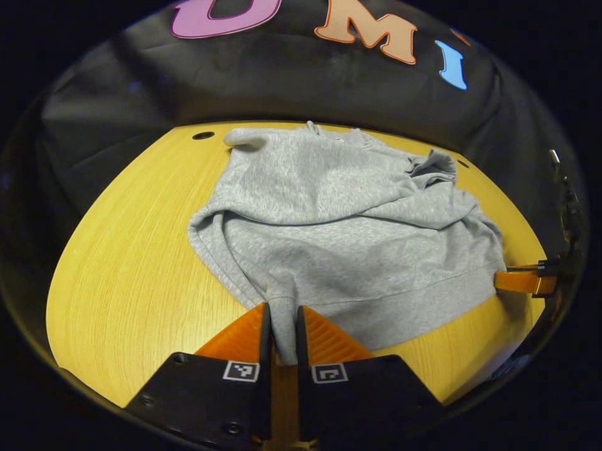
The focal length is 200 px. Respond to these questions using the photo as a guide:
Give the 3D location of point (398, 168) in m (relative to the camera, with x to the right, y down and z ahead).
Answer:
(0.162, -0.106, 0.292)

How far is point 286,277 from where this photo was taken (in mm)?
150

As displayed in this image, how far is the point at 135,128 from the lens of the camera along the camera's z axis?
34.3 cm

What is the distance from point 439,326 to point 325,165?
24.1cm

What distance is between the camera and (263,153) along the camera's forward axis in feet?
0.709

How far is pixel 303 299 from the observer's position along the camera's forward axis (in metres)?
0.142

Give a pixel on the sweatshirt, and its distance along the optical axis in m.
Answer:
(337, 244), 0.184 m

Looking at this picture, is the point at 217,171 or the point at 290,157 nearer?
the point at 290,157

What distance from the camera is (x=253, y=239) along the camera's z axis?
0.563 feet

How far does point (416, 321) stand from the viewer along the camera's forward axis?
132mm

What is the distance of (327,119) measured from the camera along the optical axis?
1.675ft

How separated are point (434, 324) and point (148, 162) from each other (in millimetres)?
508

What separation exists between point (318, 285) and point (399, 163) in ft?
0.953

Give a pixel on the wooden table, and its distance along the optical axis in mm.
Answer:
(137, 282), 136 mm

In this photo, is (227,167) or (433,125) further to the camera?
(433,125)

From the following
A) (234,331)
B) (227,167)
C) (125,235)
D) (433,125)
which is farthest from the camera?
(433,125)

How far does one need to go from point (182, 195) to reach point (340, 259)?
0.213 m

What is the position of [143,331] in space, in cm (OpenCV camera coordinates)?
(-12.9, 10.1, 10.5)

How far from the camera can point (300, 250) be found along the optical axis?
0.541 feet
